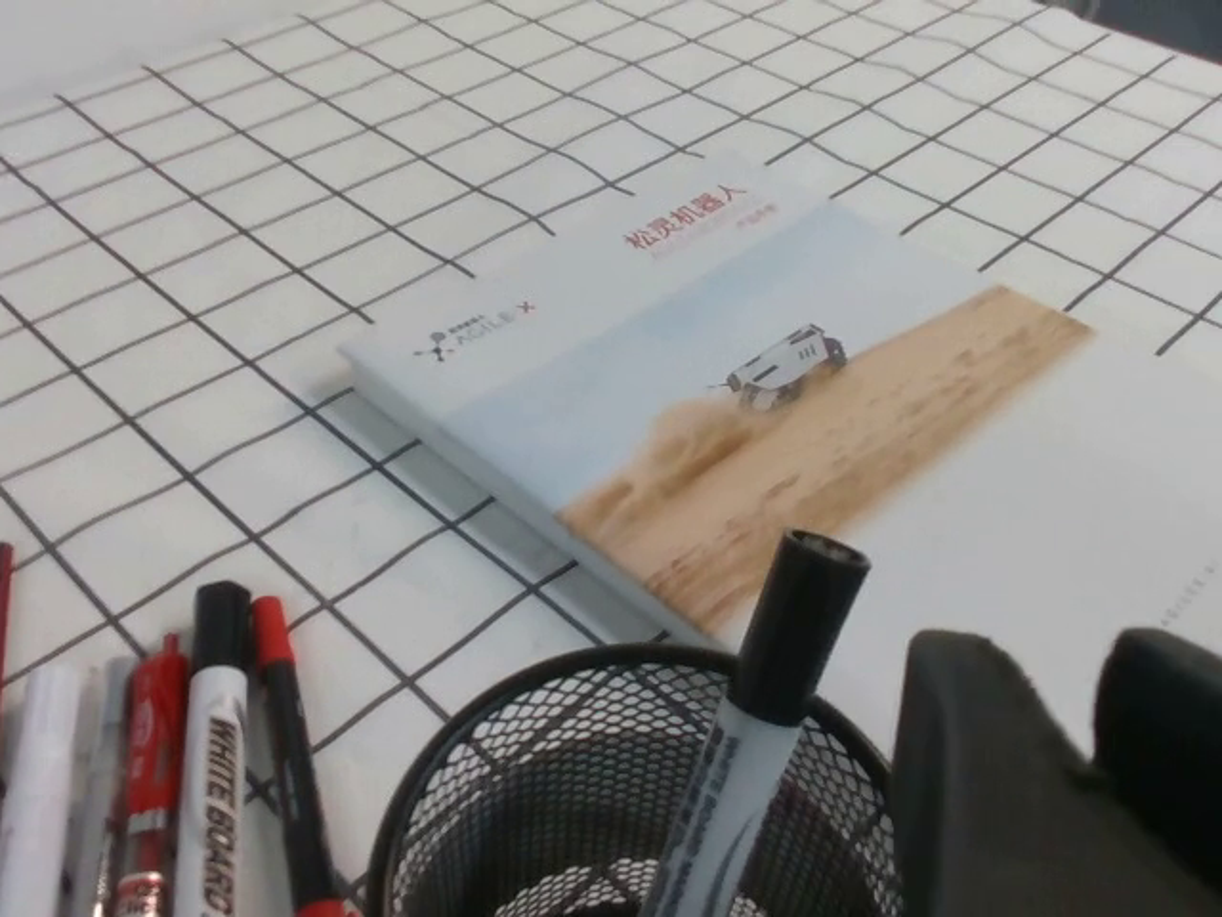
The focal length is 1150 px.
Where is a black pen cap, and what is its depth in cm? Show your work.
Position in the image: (816, 574)
Edges: (752, 715), (831, 539)
Size in the image = √((831 − 752)² + (715 − 539)²) = 193 px
Actual size ≈ 3.2 cm
Depth = focal length × actual size / size in the image = 1150 × 3.2 / 193 = 19.1 cm
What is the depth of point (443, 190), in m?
0.52
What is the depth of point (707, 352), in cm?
41.2
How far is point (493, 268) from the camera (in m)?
0.48
